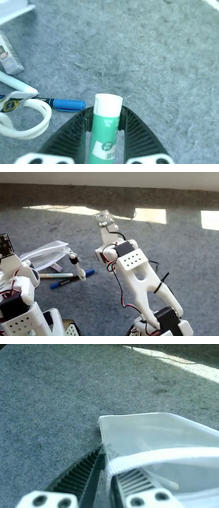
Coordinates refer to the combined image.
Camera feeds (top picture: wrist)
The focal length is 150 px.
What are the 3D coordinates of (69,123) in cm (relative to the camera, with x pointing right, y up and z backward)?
(-3.0, -2.8, -10.4)

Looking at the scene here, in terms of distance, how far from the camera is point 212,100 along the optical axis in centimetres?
21.2

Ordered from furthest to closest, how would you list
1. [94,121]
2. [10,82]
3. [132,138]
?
[10,82]
[94,121]
[132,138]

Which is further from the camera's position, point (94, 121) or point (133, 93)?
point (133, 93)

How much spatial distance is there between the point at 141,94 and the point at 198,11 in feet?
0.469

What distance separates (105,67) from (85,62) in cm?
2.9

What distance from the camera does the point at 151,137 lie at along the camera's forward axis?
9.2 cm

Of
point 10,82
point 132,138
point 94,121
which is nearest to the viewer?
point 132,138

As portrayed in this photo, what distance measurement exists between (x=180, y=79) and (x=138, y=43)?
0.077 meters

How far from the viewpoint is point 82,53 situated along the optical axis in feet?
0.730

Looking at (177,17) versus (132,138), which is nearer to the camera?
(132,138)

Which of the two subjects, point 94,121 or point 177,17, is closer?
point 94,121

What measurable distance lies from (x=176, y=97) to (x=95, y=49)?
0.132 meters

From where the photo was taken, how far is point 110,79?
219mm

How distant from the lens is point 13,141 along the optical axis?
0.219 meters

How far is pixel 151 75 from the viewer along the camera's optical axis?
21.7 centimetres

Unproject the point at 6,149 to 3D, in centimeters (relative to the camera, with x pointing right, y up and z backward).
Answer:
(-15.3, -9.6, -21.8)

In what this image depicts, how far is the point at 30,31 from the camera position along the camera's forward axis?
228 millimetres

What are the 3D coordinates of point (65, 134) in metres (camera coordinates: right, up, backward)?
(-0.029, -0.031, -0.093)

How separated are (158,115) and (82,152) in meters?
0.150

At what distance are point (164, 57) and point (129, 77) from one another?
57 mm

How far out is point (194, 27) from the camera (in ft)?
0.717

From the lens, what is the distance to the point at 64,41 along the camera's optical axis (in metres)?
0.225
